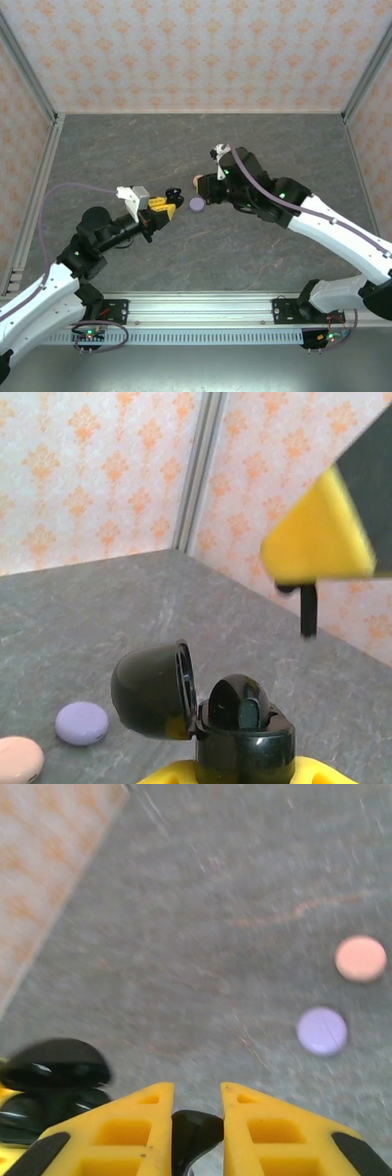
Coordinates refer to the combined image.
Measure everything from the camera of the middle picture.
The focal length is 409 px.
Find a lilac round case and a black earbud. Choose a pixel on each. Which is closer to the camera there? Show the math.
Lilac round case: at (81, 723), depth ≈ 39.0 cm
Black earbud: at (308, 612), depth ≈ 15.7 cm
Depths: 15.7 < 39.0
Closer: black earbud
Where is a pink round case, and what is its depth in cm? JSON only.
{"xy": [12, 761], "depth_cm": 33.5}
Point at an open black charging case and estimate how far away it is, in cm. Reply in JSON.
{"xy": [243, 747], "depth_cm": 7.4}
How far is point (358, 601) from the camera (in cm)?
77.3
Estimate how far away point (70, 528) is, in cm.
70.7
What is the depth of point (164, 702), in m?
0.076
